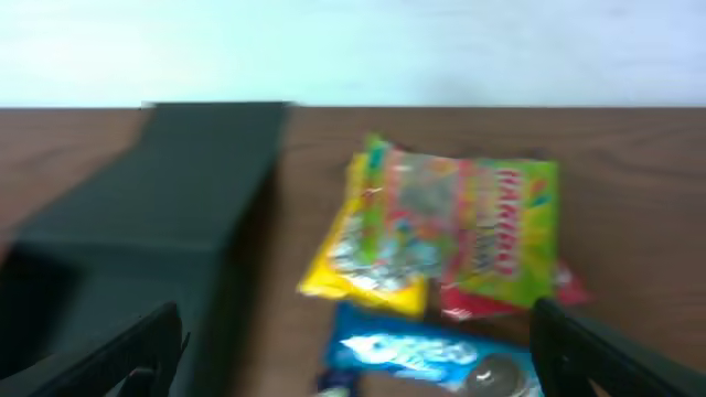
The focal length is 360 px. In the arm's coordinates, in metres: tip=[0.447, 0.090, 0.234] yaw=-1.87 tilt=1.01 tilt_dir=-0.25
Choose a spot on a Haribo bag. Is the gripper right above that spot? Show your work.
Haribo bag: at (452, 221)
Going straight down, the gripper lands: below the image
Offset right in the image ≈ 0.076 m
Offset up in the image ≈ 0.138 m
Image right, in the arm's axes = (cos(yaw), sin(yaw)) = (cos(-1.87), sin(-1.87)) = (-0.295, -0.956)
Image up, in the arm's axes = (-sin(yaw), cos(yaw)) = (0.956, -0.295)
Move = offset right × image right + offset up × image up = 0.076 × (-0.295, -0.956) + 0.138 × (0.956, -0.295) = (0.110, -0.113) m
New position = tip + move = (0.447, 0.090) + (0.110, -0.113) = (0.557, -0.023) m
Distance to move = √(0.110² + (-0.113)²) = 0.158 m
Lined up (within 0.02 m)? 0.158 ≥ 0.02, so no
